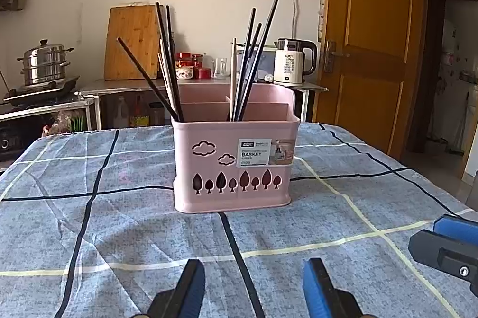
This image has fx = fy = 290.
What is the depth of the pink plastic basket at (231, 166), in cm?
33.6
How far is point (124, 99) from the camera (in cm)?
141.9
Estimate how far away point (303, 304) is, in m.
0.228
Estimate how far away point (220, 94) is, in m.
0.381
